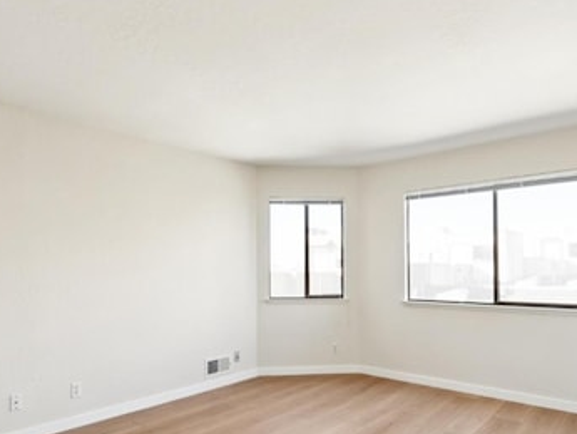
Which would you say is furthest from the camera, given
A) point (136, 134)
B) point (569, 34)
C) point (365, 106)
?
point (136, 134)

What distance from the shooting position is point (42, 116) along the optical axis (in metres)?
3.40

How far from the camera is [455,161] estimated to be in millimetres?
4349

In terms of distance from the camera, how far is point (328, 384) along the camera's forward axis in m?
4.32

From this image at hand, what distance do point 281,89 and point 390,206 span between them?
93.5 inches

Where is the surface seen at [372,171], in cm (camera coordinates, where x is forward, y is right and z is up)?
(500, 102, 51)

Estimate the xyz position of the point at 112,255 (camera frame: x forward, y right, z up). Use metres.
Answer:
(3.69, -1.59, -0.37)

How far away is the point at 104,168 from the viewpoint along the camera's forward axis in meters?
3.71

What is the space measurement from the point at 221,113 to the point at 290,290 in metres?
2.42

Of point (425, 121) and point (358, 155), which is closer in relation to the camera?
point (425, 121)

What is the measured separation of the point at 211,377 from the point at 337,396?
1.38 metres

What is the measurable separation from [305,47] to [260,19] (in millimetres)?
351

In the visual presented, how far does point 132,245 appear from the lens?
12.6 feet

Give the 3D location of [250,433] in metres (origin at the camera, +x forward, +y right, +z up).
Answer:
(3.04, -0.31, -1.72)

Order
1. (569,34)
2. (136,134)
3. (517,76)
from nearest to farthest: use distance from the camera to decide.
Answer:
(569,34), (517,76), (136,134)

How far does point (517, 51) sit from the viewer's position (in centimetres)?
242

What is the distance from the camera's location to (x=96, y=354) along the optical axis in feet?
11.3

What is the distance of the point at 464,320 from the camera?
13.4 ft

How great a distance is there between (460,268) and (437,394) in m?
1.33

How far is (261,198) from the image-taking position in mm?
5019

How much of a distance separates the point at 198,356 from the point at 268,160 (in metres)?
2.32

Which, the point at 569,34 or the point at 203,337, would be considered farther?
the point at 203,337

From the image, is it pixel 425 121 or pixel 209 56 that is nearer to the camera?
pixel 209 56
